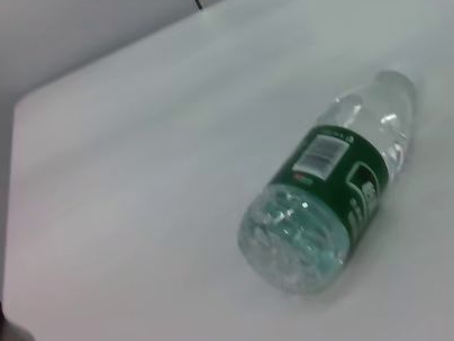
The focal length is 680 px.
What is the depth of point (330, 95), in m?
0.554
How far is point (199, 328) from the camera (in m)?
0.385
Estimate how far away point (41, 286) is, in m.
0.471
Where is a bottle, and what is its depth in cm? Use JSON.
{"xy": [301, 230], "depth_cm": 35.0}
